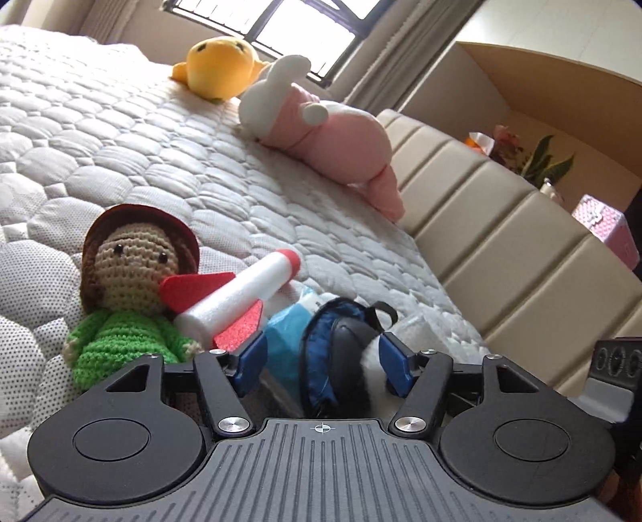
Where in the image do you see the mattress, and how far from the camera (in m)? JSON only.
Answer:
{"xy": [161, 153], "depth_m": 0.349}

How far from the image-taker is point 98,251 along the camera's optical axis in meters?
0.12

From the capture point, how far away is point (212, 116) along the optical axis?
0.62 metres

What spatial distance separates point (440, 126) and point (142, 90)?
1302 millimetres

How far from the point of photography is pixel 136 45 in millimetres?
1271

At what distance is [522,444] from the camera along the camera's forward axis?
43mm

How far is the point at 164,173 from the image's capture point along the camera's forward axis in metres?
0.32

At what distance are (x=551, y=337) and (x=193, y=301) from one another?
0.57 meters

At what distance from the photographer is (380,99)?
1.77m

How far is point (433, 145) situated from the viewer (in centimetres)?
88.8

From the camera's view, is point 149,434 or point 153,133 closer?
point 149,434

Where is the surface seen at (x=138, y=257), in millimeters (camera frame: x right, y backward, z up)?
(-90, -129, 3)

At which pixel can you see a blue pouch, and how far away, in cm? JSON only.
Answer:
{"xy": [321, 361], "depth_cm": 16.4}

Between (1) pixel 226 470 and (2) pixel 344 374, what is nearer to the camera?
(1) pixel 226 470

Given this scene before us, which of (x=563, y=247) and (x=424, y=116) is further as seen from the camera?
(x=424, y=116)

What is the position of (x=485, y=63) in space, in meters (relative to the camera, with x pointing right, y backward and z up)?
(0.801, -1.055, 0.978)

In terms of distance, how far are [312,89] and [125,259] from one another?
6.893 ft

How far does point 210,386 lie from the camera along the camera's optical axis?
0.08 m

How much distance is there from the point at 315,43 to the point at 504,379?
2.24 m
